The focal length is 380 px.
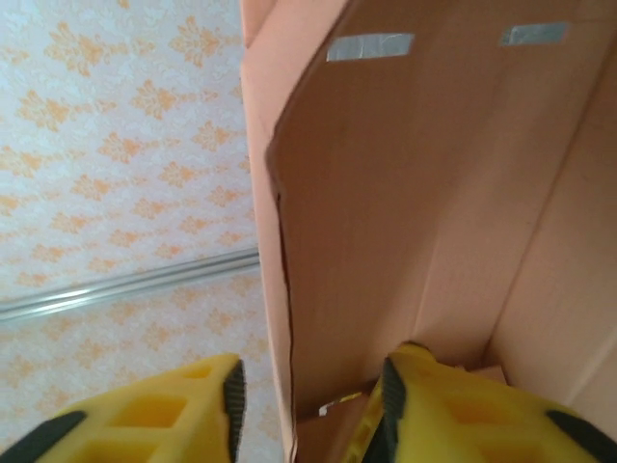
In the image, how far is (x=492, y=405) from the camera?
0.223 ft

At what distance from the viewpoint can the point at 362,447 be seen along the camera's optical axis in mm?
138

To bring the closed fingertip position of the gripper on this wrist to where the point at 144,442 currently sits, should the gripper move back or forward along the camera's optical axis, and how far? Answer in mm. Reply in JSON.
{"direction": "back", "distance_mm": 37}

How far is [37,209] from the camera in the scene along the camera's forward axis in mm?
559

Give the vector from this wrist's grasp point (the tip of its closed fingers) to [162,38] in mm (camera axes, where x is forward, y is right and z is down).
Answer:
(317, -165, -244)

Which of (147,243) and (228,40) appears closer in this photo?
(228,40)

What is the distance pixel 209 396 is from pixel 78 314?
0.830 m

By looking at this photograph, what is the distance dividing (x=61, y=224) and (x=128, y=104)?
0.265m

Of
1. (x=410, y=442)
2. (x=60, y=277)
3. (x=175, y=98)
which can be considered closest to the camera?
(x=410, y=442)

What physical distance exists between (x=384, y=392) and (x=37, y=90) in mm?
500

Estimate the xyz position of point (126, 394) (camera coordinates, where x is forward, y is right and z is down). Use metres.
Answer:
(0.069, -0.035, 0.031)

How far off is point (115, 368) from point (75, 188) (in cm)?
36.0

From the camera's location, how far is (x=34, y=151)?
479mm

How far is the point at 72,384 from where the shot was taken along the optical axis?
2.239 feet

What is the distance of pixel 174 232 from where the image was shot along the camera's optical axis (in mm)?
709

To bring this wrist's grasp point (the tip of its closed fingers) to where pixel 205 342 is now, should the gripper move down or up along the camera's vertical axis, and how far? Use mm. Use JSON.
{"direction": "down", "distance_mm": 193}

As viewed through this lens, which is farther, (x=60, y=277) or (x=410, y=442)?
(x=60, y=277)

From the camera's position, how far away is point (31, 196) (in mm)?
535

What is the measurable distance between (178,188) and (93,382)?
401 mm

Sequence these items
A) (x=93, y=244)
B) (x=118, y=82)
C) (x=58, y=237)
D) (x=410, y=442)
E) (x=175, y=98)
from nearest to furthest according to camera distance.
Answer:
(x=410, y=442) < (x=118, y=82) < (x=175, y=98) < (x=58, y=237) < (x=93, y=244)

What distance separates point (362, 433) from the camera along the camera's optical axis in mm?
143

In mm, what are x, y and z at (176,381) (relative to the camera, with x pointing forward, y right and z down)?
(74, -27, 30)

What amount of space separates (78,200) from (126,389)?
59.6cm

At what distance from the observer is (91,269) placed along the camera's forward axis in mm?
721

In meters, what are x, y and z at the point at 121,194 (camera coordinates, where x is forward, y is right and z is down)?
(0.586, -0.298, -0.053)

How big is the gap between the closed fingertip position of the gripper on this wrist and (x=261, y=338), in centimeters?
70.5
